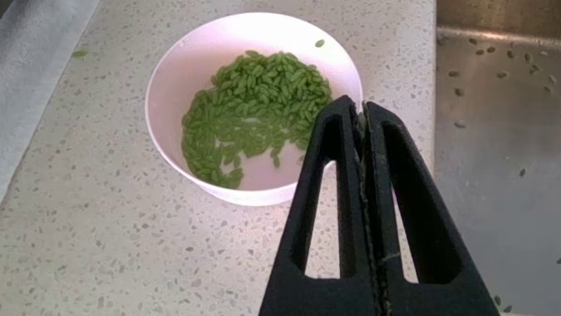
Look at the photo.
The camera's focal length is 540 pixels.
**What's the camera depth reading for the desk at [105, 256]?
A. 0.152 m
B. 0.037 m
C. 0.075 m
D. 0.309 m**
D

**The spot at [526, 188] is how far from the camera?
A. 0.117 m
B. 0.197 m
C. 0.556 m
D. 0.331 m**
C

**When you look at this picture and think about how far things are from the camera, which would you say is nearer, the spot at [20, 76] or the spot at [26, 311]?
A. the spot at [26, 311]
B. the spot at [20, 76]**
A

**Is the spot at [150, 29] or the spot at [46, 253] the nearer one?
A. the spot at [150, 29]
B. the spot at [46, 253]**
B

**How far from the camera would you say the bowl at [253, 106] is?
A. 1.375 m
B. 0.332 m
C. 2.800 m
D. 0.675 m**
B

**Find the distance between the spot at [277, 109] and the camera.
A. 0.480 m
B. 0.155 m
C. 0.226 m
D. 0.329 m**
D

